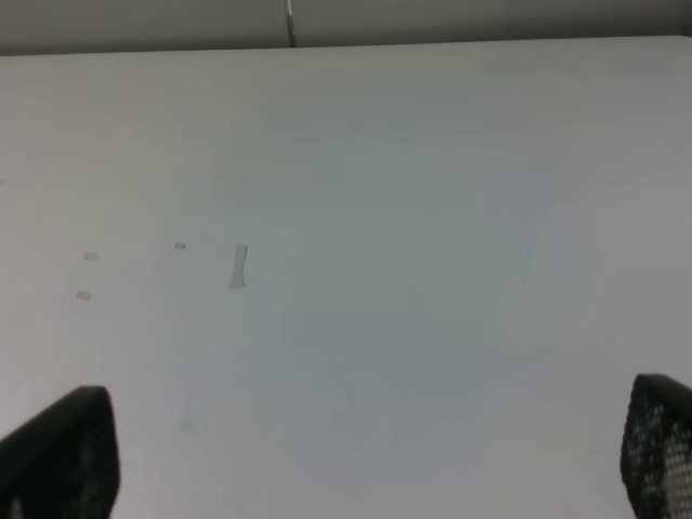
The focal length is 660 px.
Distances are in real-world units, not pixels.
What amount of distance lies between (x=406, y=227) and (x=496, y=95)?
0.610 ft

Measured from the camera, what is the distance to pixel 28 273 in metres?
0.476

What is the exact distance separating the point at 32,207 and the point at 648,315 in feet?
1.500

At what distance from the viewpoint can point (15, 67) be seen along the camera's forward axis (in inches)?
25.77

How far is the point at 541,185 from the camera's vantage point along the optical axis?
51.5 centimetres

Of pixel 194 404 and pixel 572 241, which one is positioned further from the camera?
pixel 572 241

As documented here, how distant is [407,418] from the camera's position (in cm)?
38.3

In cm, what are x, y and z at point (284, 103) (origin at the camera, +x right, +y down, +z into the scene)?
(-5.8, -14.3, 59.9)

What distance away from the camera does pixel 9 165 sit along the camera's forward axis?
0.556 m

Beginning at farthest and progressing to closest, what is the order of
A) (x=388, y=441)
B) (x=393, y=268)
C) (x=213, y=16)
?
1. (x=213, y=16)
2. (x=393, y=268)
3. (x=388, y=441)

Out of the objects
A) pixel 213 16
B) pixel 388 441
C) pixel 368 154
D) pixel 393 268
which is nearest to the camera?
pixel 388 441

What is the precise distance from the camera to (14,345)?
1.425 feet

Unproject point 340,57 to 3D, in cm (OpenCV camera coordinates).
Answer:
(-0.9, -19.8, 64.5)

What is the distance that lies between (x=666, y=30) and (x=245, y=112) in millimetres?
458

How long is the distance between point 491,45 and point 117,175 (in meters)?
0.372

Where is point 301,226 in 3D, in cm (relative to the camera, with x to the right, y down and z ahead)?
(-3.6, -2.6, 49.4)

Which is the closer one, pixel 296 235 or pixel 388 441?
pixel 388 441

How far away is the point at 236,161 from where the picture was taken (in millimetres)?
549

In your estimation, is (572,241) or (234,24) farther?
(234,24)

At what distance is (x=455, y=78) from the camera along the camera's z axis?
2.018 feet

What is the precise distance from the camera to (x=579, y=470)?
1.176ft

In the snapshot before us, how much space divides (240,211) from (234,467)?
0.209 metres

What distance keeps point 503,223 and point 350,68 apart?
239 millimetres
